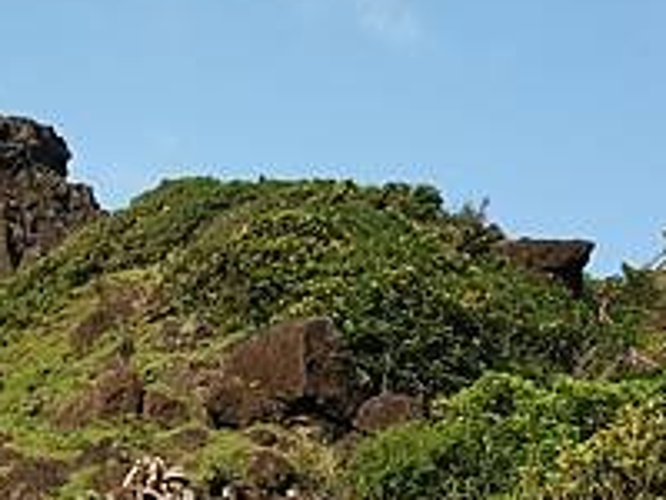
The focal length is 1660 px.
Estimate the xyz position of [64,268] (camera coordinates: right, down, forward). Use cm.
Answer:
(-699, 48, 4286)

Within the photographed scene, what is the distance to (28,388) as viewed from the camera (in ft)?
107

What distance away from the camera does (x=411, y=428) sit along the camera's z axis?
2332cm

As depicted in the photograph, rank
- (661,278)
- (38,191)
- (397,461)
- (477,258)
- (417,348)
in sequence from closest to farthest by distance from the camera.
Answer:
1. (397,461)
2. (417,348)
3. (477,258)
4. (661,278)
5. (38,191)

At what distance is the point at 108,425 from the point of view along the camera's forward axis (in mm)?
27664

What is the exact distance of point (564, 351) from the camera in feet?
106

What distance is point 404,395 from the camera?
91.5 ft

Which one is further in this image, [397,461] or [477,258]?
[477,258]

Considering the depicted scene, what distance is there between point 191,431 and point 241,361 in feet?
5.10

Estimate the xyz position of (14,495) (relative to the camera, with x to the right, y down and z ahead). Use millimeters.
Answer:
(-4771, 3679, 24523)

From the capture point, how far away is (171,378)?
29026mm

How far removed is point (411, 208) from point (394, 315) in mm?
11412

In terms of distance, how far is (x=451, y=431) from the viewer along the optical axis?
72.3 feet

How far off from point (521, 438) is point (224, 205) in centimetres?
2342

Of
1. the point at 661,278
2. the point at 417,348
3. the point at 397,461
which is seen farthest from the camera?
the point at 661,278

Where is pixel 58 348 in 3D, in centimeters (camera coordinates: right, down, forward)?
(-603, 216, 3605)

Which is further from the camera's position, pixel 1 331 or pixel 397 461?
pixel 1 331

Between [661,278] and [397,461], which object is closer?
[397,461]

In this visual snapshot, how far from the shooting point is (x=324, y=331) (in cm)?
2743

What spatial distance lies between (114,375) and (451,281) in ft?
23.4

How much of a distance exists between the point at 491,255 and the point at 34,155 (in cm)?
2024

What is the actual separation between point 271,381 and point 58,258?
19.1 metres

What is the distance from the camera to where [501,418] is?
22.3m
